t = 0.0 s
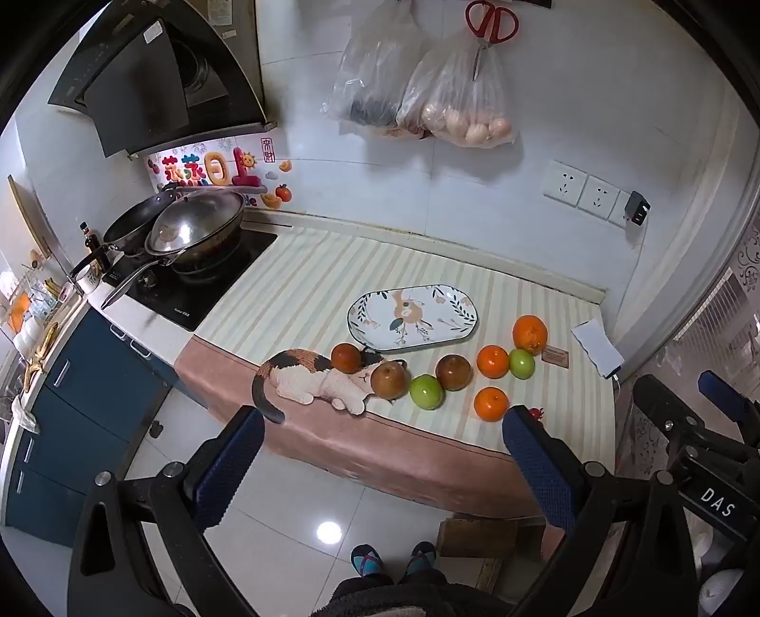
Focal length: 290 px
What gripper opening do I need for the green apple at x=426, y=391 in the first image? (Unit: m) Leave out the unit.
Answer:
0.055
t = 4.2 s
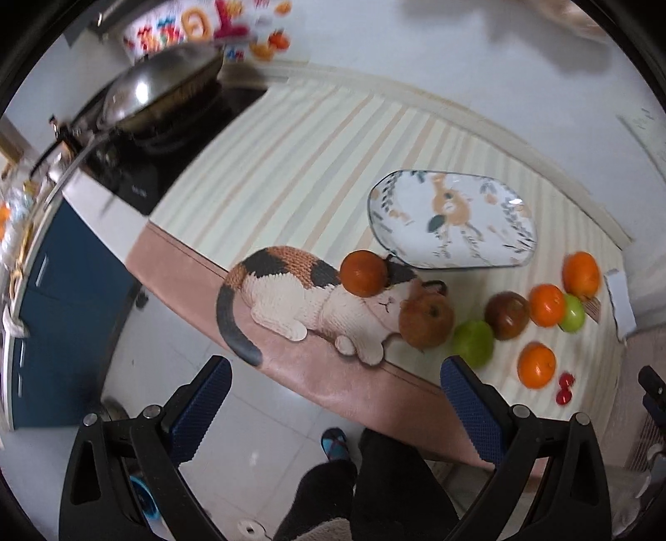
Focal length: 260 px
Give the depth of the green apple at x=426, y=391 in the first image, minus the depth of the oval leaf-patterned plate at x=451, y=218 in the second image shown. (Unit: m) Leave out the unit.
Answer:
0.139
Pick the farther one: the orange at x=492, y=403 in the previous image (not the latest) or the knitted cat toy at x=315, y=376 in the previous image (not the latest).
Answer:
knitted cat toy
